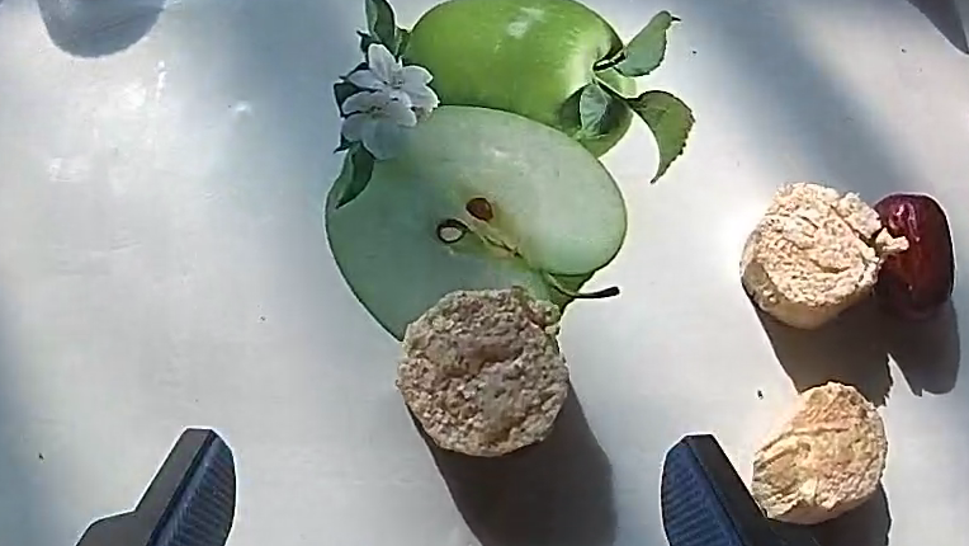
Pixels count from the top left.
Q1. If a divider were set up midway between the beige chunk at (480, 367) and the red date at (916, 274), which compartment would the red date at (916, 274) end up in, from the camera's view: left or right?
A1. right

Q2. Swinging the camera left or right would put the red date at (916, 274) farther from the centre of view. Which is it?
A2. left

